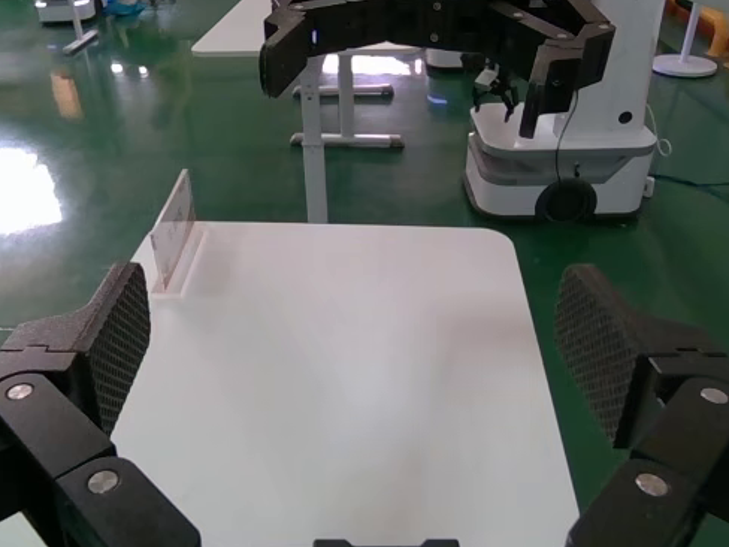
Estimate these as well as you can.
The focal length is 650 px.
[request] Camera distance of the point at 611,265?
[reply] 166.2 centimetres, roughly.
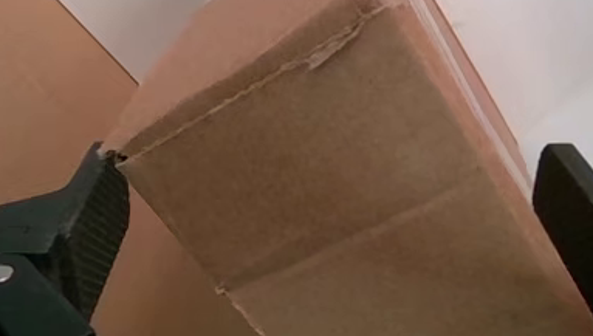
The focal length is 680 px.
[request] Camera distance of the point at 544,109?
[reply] 35.3 centimetres, roughly.
